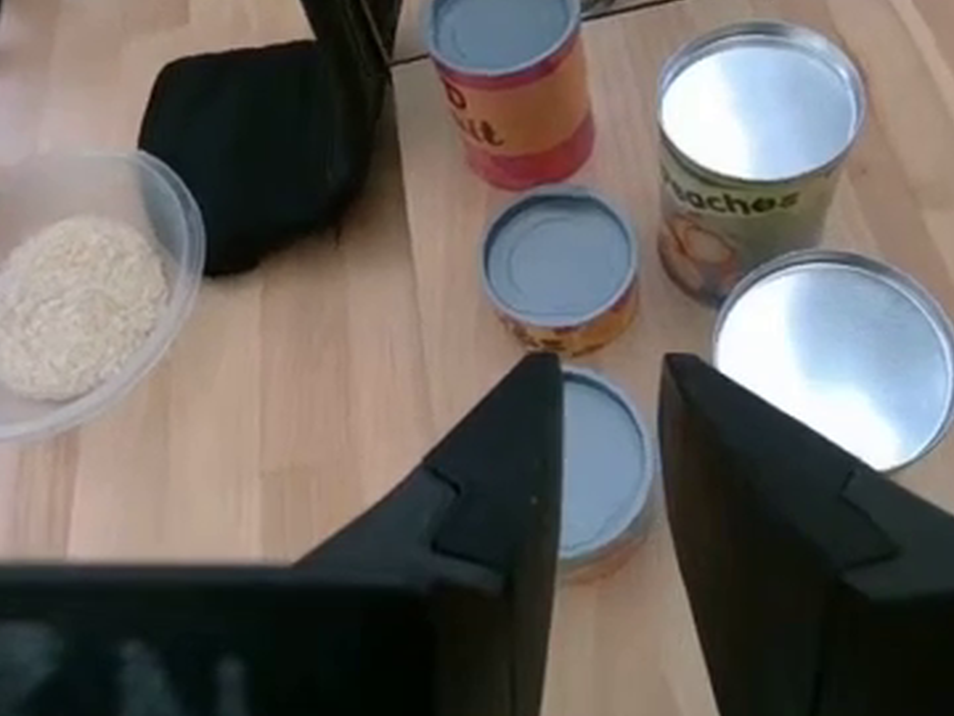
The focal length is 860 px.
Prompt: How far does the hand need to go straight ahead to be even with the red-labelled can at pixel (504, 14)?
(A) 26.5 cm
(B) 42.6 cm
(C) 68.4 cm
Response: A

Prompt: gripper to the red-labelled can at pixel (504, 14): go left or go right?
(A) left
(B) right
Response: A

